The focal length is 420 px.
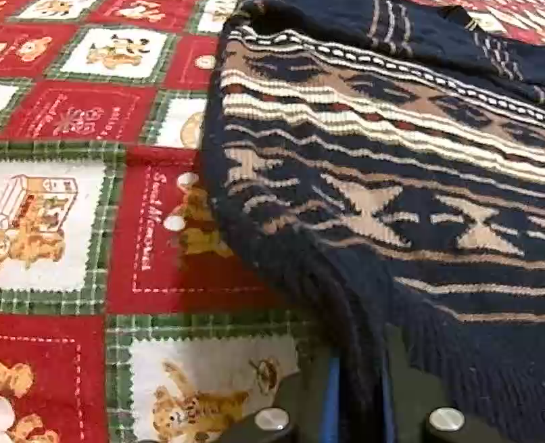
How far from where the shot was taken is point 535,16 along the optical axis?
0.801 metres

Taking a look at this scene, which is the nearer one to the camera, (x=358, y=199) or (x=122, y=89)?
(x=358, y=199)

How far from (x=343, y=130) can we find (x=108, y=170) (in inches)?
5.48

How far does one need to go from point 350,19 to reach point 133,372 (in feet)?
1.202

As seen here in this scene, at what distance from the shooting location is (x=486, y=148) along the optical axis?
28.1 cm

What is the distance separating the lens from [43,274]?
6.78 inches

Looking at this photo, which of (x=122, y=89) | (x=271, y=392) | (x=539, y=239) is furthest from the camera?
(x=122, y=89)

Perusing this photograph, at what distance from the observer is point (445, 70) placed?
373 mm

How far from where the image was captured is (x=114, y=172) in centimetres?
20.9

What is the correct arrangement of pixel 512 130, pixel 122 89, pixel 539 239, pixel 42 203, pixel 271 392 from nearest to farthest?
pixel 271 392
pixel 42 203
pixel 539 239
pixel 122 89
pixel 512 130

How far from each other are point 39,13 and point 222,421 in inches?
15.50

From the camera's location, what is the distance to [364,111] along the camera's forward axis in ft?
0.893

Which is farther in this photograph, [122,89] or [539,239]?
[122,89]

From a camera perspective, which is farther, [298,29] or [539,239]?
[298,29]

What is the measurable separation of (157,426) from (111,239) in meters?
0.087

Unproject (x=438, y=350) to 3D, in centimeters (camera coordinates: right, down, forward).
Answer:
(6.4, 5.2, 14.9)

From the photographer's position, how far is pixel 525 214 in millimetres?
236

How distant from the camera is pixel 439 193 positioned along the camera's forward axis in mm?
229

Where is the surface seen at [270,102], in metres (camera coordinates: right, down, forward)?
(-0.003, -0.075, 0.256)

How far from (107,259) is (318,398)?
13.3cm

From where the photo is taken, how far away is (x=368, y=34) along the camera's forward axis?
358 millimetres

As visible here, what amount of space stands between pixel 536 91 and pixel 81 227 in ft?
1.591

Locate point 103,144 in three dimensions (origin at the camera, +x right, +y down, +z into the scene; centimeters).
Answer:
(-9.3, -4.1, 20.8)
